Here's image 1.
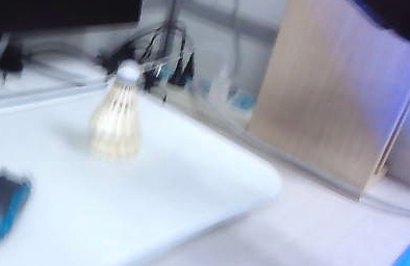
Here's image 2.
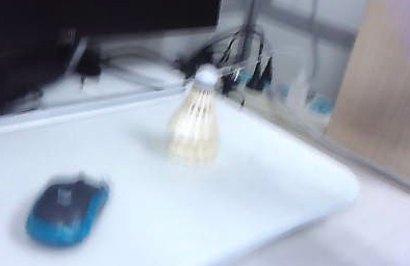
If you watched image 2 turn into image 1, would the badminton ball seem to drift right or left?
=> Left
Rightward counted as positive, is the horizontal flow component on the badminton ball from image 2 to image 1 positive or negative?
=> Negative
